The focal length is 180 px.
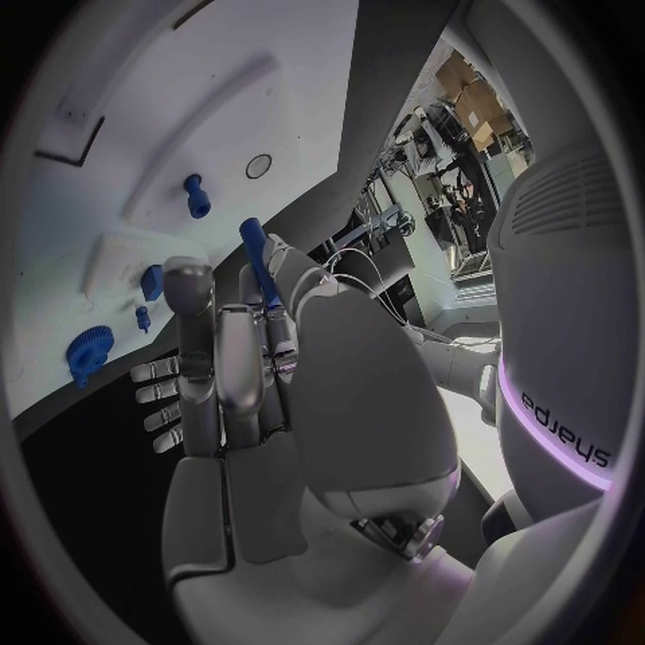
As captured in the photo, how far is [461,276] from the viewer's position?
287.9 centimetres

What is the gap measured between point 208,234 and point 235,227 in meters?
0.034

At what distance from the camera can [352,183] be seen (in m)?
0.280

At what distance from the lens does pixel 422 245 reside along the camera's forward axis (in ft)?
9.807

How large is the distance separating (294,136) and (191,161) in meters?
0.078

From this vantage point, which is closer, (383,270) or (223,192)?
(223,192)

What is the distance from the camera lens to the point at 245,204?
148 mm

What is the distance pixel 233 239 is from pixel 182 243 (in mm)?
73

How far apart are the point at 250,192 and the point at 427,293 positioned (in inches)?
153.59

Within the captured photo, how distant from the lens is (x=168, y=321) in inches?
10.20

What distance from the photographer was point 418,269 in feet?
10.281

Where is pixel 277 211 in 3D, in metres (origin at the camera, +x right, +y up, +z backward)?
(-0.051, 0.111, -0.208)

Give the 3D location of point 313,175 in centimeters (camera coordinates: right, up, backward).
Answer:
(-0.5, 13.7, -18.4)

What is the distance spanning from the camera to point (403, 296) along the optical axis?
3.282 metres

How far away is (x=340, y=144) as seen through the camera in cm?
15.8

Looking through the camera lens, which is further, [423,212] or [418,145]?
[423,212]

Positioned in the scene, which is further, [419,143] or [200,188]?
[419,143]

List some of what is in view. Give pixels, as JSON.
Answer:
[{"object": "slim blue peg", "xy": [257, 257]}]
